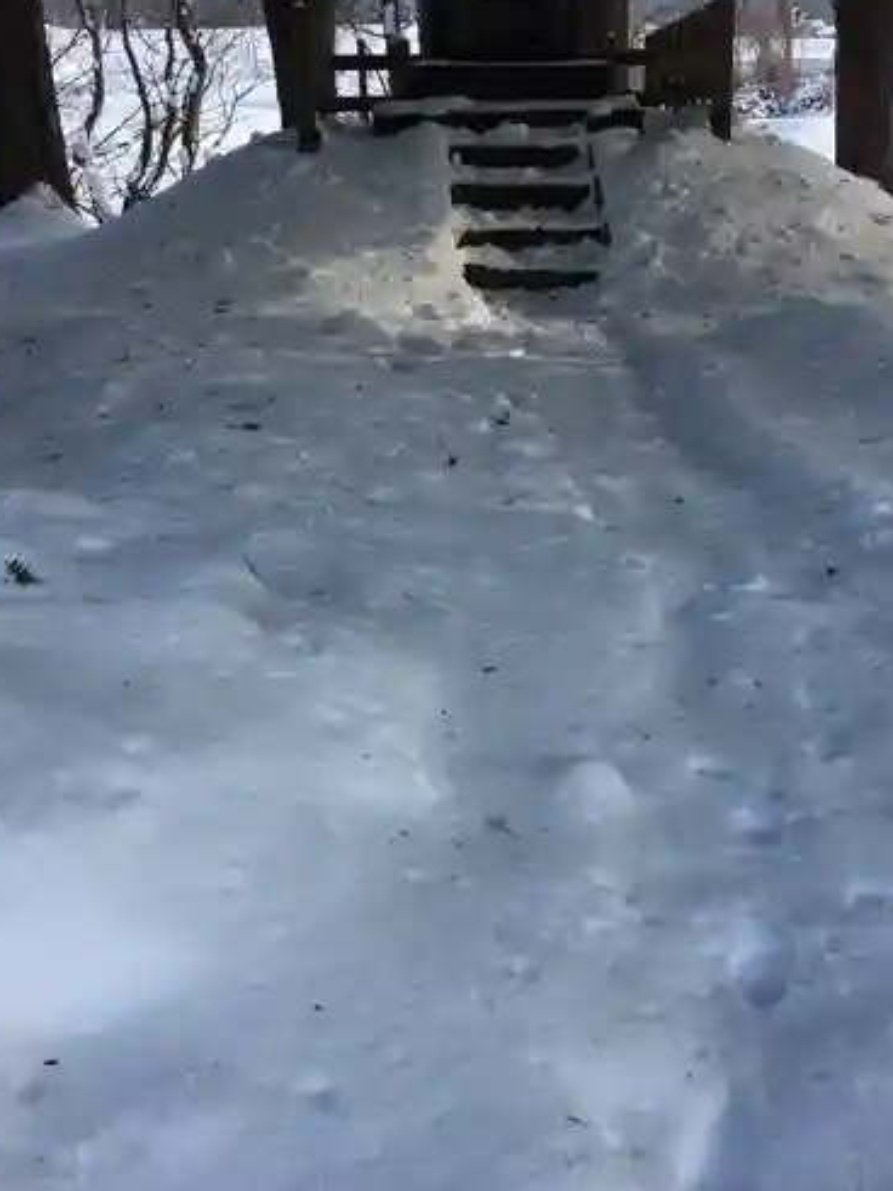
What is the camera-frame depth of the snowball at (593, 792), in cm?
385.9
